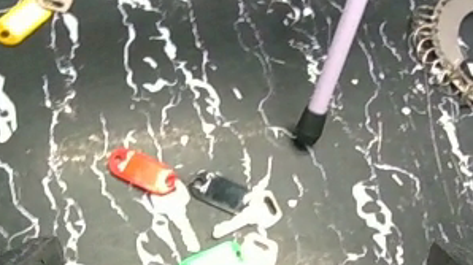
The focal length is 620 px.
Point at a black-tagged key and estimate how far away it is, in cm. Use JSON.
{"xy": [211, 189], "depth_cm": 43.8}
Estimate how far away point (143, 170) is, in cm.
42.8
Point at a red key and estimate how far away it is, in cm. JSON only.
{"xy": [142, 170], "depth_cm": 42.8}
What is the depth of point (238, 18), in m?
0.507
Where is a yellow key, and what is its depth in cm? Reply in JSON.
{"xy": [26, 16], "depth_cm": 45.3}
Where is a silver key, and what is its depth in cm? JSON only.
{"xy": [261, 213], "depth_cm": 44.2}
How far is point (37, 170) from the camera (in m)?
0.414
